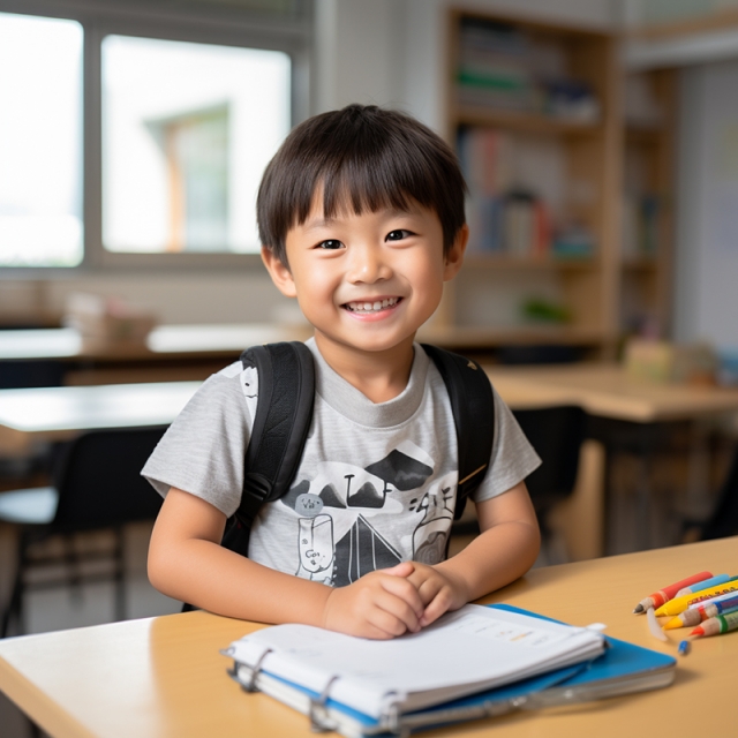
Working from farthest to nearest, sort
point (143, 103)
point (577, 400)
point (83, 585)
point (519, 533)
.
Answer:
point (143, 103)
point (83, 585)
point (577, 400)
point (519, 533)

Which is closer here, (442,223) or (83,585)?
(442,223)

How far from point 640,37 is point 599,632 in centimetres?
520

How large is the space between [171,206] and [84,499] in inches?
122

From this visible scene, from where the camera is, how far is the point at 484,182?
5305 mm

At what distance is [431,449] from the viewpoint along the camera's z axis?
1103 millimetres

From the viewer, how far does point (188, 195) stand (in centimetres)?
502

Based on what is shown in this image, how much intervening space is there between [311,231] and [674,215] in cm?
545

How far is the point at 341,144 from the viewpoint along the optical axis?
1060 millimetres

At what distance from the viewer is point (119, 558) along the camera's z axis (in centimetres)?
278

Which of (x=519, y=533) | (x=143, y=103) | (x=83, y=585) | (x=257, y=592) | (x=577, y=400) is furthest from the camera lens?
(x=143, y=103)

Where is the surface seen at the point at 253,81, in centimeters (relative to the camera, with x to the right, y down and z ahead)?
(-59, -146, 518)

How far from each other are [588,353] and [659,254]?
85 cm

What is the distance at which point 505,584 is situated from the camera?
1012 mm

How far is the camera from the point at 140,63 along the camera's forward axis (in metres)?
4.83

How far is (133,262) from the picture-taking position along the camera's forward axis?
15.9 feet

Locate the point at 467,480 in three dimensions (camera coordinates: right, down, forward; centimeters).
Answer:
(11, 12, 113)

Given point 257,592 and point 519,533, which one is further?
point 519,533

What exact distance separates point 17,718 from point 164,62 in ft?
11.4

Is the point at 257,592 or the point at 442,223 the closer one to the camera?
the point at 257,592

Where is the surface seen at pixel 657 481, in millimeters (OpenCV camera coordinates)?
(1493, 581, 5277)

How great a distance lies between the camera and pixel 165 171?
493 cm

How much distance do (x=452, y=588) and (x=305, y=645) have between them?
172 mm
